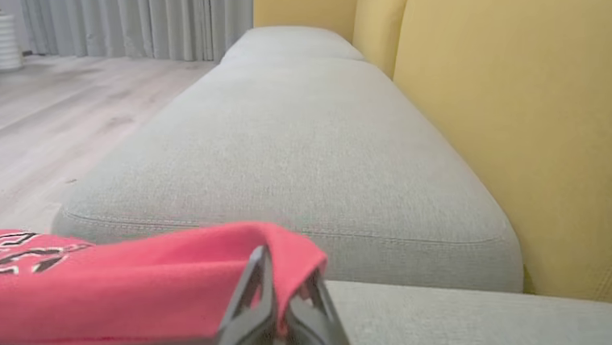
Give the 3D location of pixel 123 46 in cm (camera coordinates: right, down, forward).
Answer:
(-156.4, -107.5, 344.9)

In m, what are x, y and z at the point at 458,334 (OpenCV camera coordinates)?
(0.094, 0.099, 0.240)

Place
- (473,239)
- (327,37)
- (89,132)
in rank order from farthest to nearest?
(327,37) > (89,132) > (473,239)

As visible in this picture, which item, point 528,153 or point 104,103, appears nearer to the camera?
point 528,153

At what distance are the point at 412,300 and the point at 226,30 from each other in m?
3.44

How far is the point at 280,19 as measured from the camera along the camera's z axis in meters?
2.60

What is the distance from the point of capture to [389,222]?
0.42 metres

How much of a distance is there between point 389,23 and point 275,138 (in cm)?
104.7

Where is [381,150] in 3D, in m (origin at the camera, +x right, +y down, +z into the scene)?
(0.103, -0.028, 0.563)

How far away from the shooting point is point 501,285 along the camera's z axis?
16.78 inches

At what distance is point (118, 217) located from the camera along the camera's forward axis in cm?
41.4

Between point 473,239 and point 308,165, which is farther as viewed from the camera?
point 308,165

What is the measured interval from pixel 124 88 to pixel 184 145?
85.75 inches

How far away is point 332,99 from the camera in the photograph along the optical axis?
79.4 cm

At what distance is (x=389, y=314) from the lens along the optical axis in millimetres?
254

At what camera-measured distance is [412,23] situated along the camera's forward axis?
4.011 feet

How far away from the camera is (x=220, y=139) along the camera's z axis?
1.819ft

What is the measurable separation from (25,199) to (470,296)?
124.4cm

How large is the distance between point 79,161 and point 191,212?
1171 millimetres

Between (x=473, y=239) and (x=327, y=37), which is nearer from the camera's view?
(x=473, y=239)

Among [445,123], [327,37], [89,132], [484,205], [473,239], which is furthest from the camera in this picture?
[327,37]

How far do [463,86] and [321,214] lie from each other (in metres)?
0.48

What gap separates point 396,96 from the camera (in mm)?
918
